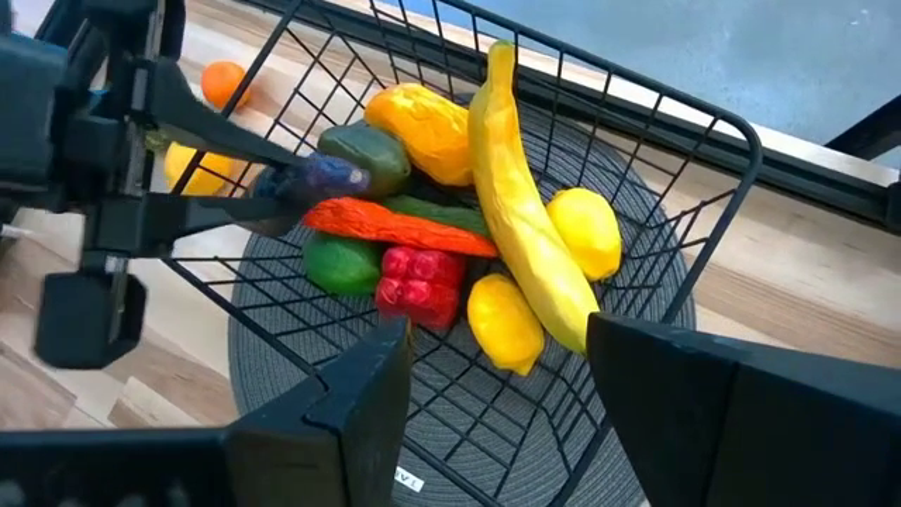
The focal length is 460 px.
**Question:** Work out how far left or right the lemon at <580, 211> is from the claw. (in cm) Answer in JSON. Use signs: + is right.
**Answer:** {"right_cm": 7.0}

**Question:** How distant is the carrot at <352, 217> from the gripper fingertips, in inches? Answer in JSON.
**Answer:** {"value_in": 9.2}

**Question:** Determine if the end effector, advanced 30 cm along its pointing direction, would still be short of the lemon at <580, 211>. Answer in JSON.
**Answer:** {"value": false}

